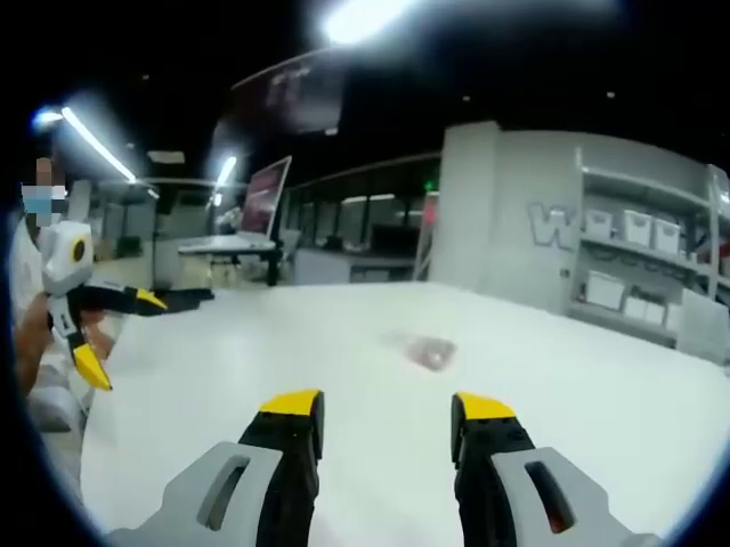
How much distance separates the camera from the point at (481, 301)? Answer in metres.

0.921 m

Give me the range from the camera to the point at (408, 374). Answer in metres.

0.318 m

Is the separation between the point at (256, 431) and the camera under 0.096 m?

Yes

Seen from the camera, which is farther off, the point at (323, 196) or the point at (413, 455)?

The point at (323, 196)

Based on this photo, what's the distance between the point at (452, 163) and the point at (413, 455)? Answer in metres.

3.495 m

